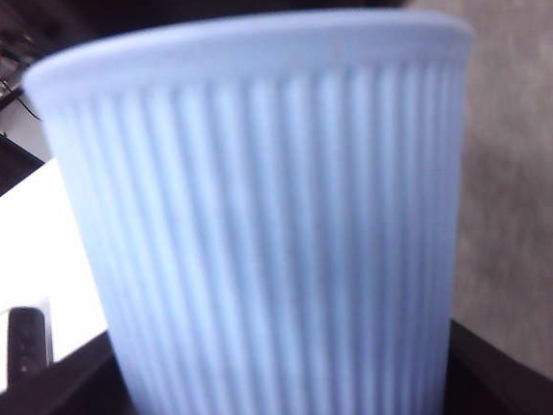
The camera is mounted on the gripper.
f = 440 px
How far does the camera sit from the surface at (459, 127)? Reply in plain English. Its depth is about 70 millimetres.
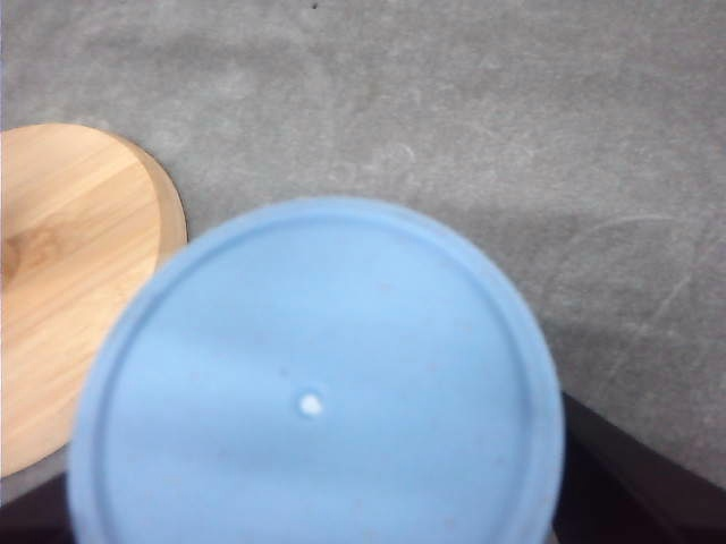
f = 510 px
How far does the camera sit from the surface at (420, 71)? Reply in plain English. Its depth is about 222 millimetres.
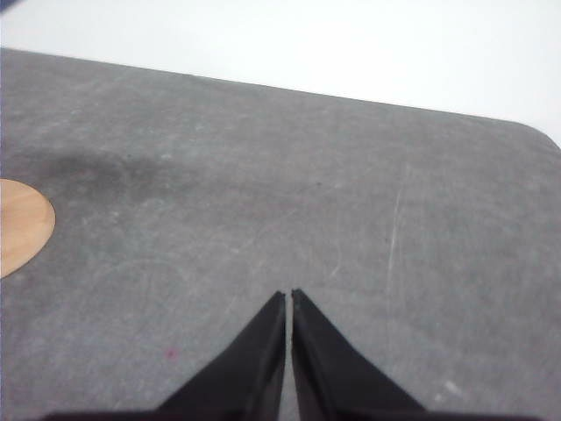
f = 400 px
How far does the camera sit from the surface at (81, 46)? Reply in plain English. Its depth is about 692 millimetres.
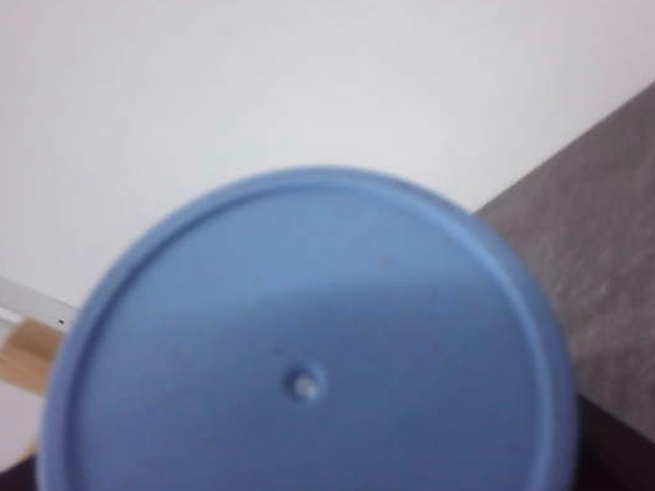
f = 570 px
How far does the camera sit from the surface at (136, 317)? Reply in plain English. Its depth is about 71 millimetres.
